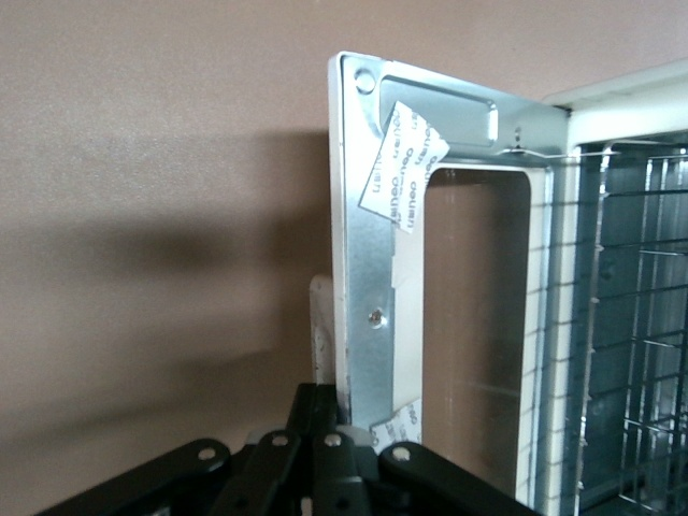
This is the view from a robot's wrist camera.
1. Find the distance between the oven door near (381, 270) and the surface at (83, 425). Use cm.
16.3 cm
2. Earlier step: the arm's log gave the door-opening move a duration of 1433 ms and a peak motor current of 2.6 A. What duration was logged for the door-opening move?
1433 ms
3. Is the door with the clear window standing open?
Yes, it is open.
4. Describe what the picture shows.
A black gripper is in front of an open metal door with a window and pieces of printed white tape on it, next to a compartment with metal wire racking inside.
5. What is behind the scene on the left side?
There is a plain brownish-pink wall with shadows on it.
